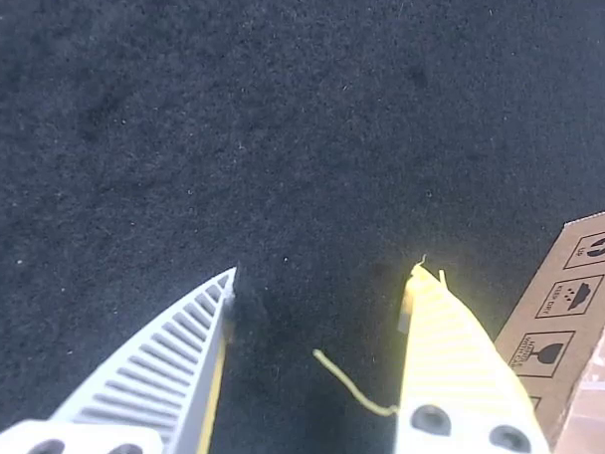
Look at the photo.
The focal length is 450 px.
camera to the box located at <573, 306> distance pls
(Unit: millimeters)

178 mm

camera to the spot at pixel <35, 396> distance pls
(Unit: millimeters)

133 mm

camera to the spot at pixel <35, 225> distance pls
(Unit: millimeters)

144 mm

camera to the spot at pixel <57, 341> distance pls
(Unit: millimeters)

139 mm

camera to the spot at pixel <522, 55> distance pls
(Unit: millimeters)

251 mm

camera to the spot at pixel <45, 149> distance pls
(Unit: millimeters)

151 mm

